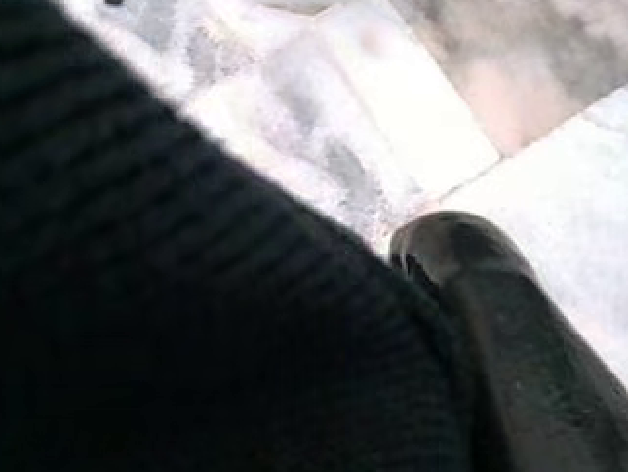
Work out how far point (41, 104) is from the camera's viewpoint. ~1.8 in
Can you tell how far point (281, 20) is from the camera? ~40.8 in
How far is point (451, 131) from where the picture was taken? ~38.1 in
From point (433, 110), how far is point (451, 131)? ~1.4 in
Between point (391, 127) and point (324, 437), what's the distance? ~36.1 in
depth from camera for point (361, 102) ~38.5 in
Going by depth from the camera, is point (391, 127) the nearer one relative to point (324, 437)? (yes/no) no
